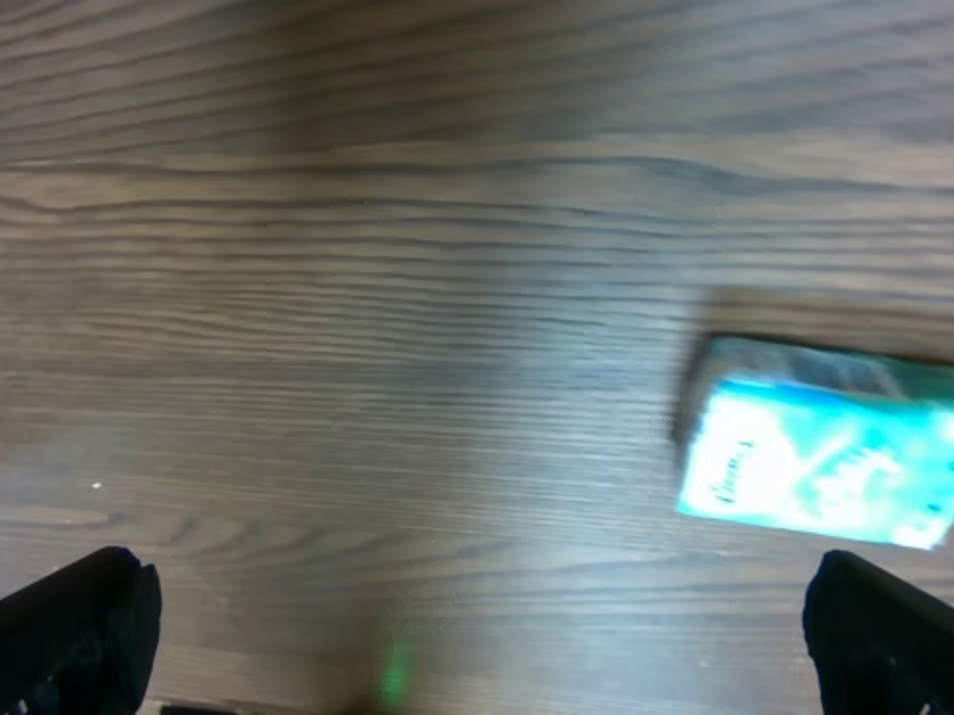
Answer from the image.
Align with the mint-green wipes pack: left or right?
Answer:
right
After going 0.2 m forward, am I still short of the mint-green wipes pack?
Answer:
no
